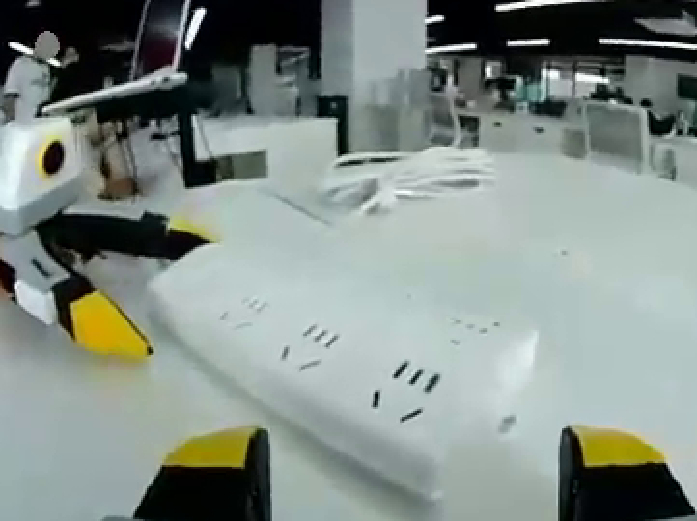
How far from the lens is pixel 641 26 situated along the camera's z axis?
3.441 metres

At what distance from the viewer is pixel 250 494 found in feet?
0.257

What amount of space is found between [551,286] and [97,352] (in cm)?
29.7

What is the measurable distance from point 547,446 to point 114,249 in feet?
1.003

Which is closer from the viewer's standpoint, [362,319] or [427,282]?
[362,319]

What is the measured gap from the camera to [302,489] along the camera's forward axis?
0.419 ft

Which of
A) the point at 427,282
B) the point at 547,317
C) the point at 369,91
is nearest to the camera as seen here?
the point at 547,317

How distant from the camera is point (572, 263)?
11.32 inches

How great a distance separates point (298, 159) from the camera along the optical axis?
6.951 feet

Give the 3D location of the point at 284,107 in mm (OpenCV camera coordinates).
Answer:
(-931, -2101, 5342)

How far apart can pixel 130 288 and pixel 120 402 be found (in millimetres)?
137

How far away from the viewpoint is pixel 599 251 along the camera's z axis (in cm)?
30.6

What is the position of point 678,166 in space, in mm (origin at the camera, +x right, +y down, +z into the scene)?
(1696, -500, 1576)

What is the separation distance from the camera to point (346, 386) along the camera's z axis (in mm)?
136

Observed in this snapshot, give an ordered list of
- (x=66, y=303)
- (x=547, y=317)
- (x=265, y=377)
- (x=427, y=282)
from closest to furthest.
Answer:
(x=265, y=377)
(x=66, y=303)
(x=547, y=317)
(x=427, y=282)

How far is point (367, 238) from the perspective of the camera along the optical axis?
361mm

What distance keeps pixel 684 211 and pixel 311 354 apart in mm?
568

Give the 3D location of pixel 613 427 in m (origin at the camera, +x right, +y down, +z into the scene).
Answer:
(0.107, 0.071, 0.133)

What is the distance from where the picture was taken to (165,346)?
0.215 m

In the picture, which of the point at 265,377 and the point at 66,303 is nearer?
the point at 265,377

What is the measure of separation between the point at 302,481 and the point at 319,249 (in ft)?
0.739

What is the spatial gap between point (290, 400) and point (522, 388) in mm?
102

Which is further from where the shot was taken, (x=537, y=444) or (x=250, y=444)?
(x=537, y=444)
